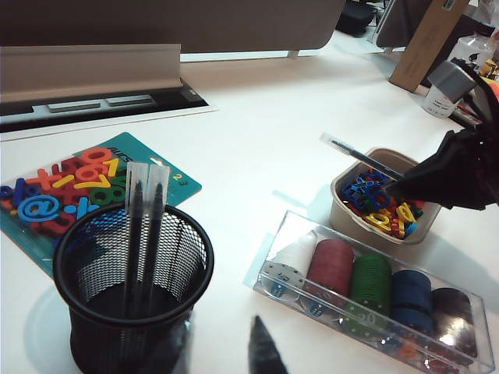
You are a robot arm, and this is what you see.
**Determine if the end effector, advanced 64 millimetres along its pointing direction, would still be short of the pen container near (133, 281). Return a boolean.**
True

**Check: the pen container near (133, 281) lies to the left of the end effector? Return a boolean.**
True

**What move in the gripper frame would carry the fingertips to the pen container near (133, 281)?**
73 millimetres left, 89 millimetres down and 111 millimetres forward

